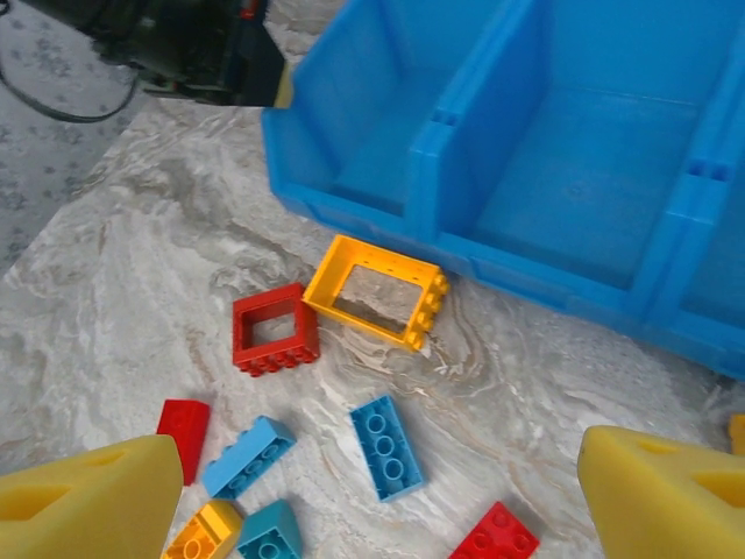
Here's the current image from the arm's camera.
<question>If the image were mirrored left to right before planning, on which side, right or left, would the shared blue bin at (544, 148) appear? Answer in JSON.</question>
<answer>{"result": "left"}</answer>
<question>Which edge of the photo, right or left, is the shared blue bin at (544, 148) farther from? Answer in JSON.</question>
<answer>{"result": "left"}</answer>
